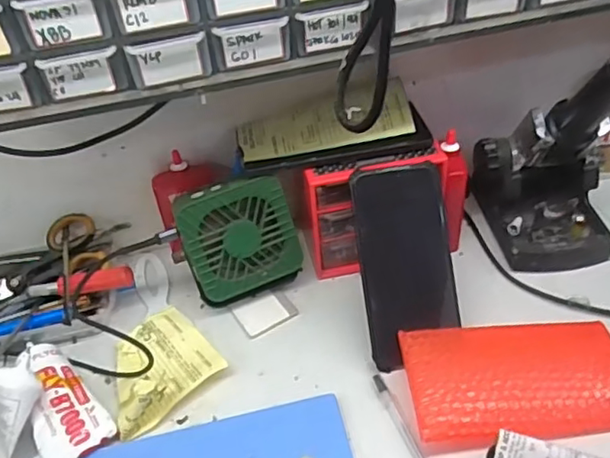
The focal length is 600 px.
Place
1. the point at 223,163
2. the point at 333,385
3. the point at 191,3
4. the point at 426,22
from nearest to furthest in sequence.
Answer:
the point at 191,3
the point at 426,22
the point at 333,385
the point at 223,163

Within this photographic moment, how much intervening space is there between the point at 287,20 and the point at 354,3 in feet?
0.16

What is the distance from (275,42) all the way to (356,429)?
0.29 meters

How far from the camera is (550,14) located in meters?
0.43

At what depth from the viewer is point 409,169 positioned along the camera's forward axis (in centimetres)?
50.9

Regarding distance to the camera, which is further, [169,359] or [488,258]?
[488,258]

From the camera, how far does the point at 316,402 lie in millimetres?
477

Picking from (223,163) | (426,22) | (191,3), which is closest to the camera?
(191,3)

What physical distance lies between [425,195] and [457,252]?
0.12 meters

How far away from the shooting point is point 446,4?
0.42 meters

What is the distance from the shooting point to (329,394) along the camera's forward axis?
47.9cm

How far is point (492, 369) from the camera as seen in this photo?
1.537ft

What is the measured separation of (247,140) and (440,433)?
0.29 m

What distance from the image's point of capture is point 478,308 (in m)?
0.52

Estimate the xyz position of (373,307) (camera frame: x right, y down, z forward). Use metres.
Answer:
(0.057, 0.065, 0.501)

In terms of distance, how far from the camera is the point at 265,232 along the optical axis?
53.6cm

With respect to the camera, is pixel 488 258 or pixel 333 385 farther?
pixel 488 258

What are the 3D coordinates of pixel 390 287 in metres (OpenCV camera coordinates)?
(0.072, 0.049, 0.502)

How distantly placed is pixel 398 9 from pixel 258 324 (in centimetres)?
29.3

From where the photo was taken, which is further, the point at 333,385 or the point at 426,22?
the point at 333,385

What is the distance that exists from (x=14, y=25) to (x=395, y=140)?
0.31 metres

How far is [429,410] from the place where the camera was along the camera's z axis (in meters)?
0.44

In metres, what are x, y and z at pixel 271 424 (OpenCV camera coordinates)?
(-0.026, 0.153, 0.469)
